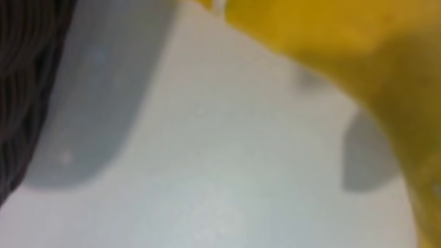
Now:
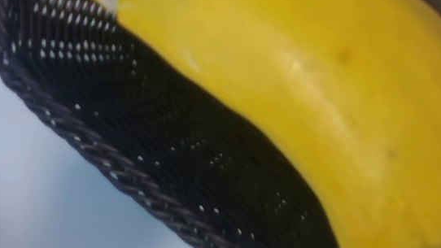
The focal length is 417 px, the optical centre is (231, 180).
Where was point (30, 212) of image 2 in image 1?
out of view
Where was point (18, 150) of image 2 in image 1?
out of view
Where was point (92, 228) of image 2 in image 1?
out of view
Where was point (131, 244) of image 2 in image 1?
out of view
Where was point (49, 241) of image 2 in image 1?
out of view
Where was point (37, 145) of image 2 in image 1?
out of view
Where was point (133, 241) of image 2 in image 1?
out of view
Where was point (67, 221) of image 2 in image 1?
out of view
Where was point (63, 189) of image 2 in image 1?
out of view
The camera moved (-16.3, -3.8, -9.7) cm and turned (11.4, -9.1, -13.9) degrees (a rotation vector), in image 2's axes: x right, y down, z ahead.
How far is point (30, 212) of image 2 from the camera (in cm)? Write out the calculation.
In image 1: out of view, so can't triangulate
Estimated depth ~ 35.2 cm
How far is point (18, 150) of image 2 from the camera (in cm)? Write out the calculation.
In image 1: out of view, so can't triangulate
Estimated depth ~ 35.4 cm
